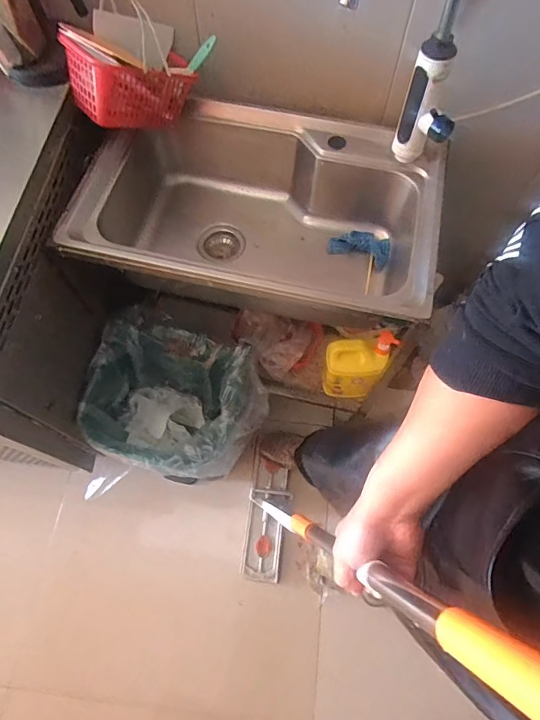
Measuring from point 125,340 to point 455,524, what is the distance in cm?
89.0

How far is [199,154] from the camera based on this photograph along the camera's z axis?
1090mm

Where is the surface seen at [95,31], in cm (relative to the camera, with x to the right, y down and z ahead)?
(-33.4, -62.8, 84.6)

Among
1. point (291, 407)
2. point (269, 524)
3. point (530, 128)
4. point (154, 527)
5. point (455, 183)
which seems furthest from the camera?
point (154, 527)

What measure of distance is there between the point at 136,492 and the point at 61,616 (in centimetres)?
43.3

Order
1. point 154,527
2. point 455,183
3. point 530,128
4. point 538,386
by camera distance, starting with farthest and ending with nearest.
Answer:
point 154,527
point 455,183
point 530,128
point 538,386

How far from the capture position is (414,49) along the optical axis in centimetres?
84.9

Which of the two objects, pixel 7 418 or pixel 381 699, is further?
pixel 381 699

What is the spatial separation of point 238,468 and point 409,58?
1.092m

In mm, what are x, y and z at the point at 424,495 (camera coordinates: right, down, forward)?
(153, 134, 439)

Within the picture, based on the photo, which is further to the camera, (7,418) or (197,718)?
(197,718)

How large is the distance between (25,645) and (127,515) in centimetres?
45.3

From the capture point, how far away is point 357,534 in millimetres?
451

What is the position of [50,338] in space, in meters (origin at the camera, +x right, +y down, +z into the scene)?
(-0.423, -0.042, 0.852)

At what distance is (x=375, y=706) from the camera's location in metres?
1.120

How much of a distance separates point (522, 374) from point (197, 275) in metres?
0.565

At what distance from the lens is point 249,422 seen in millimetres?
1028

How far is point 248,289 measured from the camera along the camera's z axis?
77.1 centimetres

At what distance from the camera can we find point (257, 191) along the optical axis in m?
1.092

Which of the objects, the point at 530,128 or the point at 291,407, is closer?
the point at 530,128

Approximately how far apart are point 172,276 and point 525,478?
63.4 centimetres

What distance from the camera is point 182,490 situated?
165.7 cm

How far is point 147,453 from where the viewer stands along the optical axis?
0.974 m
